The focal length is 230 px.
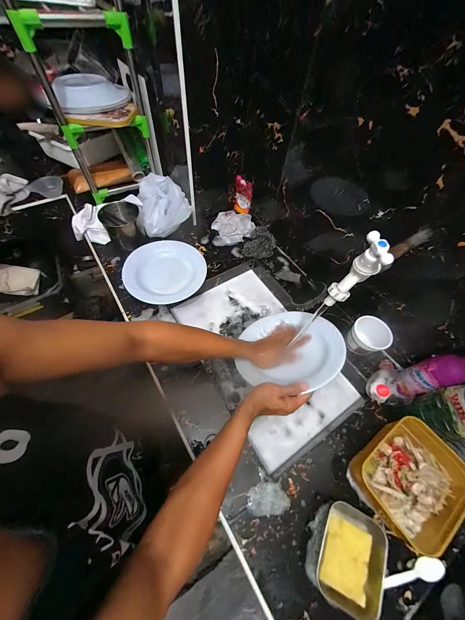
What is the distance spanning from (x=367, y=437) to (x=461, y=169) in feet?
1.811

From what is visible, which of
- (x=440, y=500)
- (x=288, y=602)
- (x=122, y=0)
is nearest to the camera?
(x=288, y=602)

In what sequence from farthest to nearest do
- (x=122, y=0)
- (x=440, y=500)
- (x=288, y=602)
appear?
(x=122, y=0)
(x=440, y=500)
(x=288, y=602)

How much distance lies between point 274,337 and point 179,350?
0.267m

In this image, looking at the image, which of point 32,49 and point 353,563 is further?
point 32,49

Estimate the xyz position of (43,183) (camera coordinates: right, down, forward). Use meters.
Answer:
(-0.748, -0.502, 0.887)

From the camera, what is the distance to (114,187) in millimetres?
824

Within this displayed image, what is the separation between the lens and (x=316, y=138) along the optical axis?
0.548m

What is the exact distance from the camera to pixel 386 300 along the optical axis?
1.884 ft

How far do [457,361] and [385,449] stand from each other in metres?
0.236

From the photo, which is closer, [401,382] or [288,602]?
[288,602]

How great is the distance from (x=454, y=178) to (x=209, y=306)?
24.49 inches

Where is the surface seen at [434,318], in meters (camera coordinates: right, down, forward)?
(0.441, 0.018, 0.501)

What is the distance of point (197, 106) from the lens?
0.597m

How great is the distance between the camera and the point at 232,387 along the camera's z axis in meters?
0.631

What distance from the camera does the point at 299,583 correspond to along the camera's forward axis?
39.9cm

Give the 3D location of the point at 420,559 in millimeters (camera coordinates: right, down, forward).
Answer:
(351, 467, 427)

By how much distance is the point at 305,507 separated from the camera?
45.7 centimetres

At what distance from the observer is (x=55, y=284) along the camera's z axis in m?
1.318

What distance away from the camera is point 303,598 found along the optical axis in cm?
39.2

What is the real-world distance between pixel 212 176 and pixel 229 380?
2.209 ft

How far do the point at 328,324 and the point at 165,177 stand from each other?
29.73 inches

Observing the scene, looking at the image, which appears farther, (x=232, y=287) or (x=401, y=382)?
(x=232, y=287)
